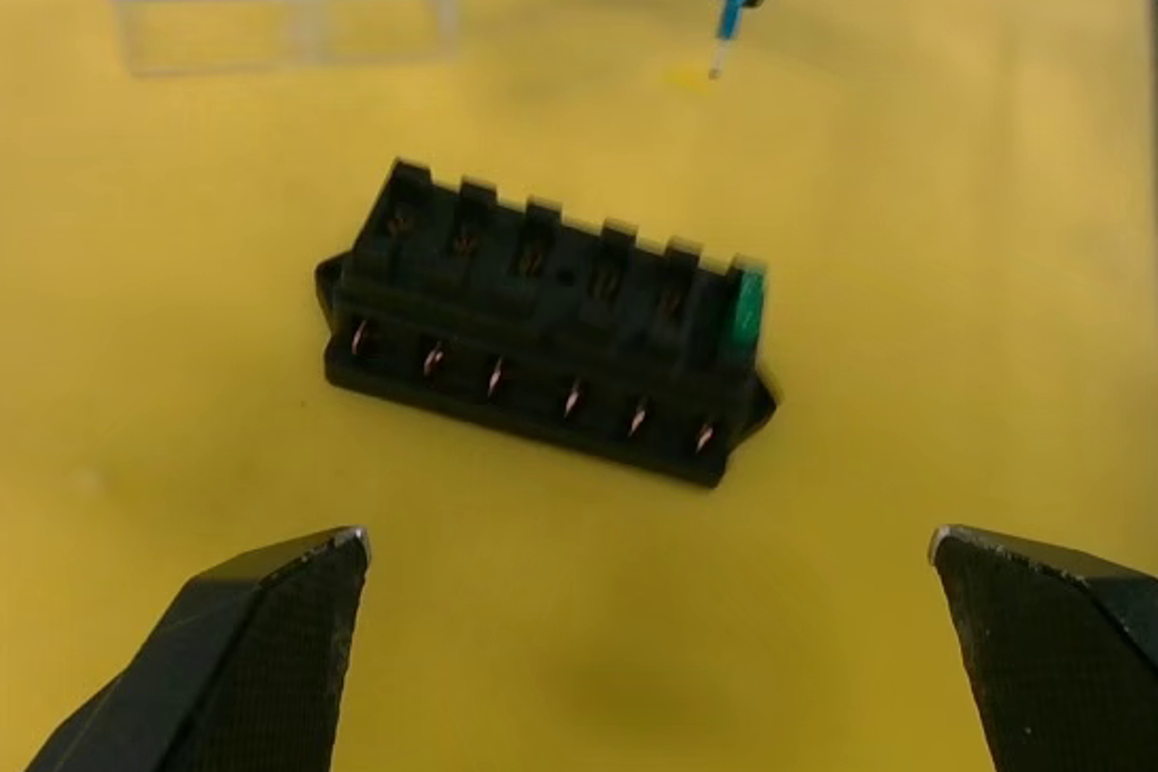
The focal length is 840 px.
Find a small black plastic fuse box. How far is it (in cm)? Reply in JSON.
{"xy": [484, 310], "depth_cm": 17.0}
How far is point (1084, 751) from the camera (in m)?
0.072
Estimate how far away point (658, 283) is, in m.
0.183
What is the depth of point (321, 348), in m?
0.198
